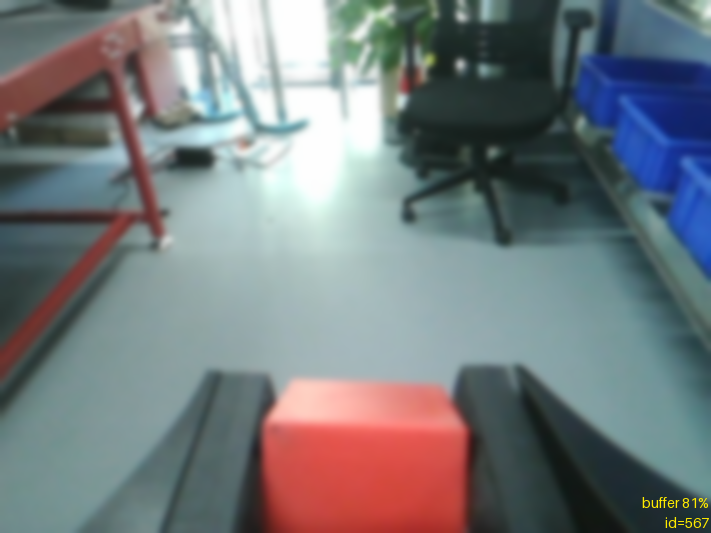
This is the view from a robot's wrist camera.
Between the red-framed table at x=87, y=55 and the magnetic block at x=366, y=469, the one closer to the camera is the magnetic block.
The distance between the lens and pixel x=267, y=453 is 0.3 feet.
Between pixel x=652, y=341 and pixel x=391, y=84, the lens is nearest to pixel x=652, y=341.
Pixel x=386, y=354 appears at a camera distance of 5.2 feet.
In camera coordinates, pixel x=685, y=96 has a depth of 5.7 feet.
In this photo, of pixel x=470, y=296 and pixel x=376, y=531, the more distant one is pixel x=470, y=296.
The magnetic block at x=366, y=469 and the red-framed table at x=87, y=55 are 6.0 feet apart.
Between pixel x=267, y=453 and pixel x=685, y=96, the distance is 6.6 feet.
